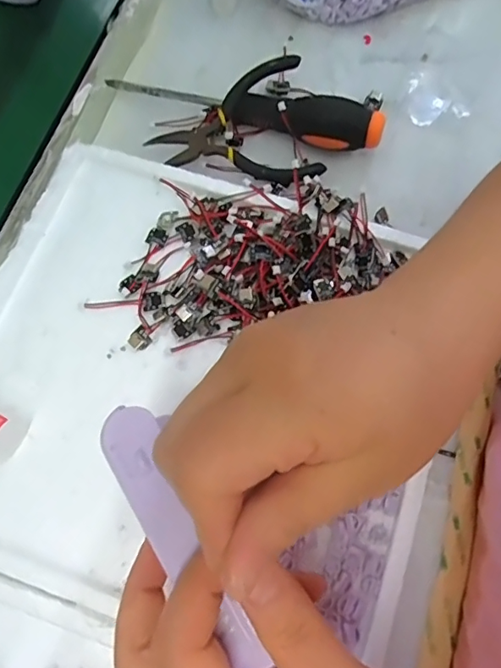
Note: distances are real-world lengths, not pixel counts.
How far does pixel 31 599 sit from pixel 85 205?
22.9cm

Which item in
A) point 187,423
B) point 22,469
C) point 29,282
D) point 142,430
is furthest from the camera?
point 29,282

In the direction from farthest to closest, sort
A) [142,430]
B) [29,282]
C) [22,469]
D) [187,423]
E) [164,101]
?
[164,101]
[29,282]
[22,469]
[142,430]
[187,423]

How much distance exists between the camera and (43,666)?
0.830 feet

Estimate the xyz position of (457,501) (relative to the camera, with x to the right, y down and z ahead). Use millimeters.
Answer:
(116, 94, 284)

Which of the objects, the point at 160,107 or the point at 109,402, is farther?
the point at 160,107

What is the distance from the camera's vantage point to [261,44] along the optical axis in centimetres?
39.2

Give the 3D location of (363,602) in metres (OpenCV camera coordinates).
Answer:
(0.056, 0.134, 0.253)

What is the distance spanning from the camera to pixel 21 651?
0.254 meters

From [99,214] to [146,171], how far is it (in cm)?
4.2

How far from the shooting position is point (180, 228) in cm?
32.1

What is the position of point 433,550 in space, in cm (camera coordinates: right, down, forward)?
(9.9, 11.6, 27.3)

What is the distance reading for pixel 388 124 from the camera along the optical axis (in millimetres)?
364

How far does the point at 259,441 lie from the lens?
137 millimetres

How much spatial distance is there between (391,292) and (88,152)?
235 millimetres

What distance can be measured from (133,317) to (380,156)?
8.07 inches

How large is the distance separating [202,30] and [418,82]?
0.169 metres

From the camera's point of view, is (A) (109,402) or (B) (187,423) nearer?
(B) (187,423)

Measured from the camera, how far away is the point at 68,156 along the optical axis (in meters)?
0.336

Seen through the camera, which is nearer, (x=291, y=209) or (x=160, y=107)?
(x=291, y=209)

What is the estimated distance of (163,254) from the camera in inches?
12.56

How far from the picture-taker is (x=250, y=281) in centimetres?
30.3

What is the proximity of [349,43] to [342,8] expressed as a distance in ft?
0.079
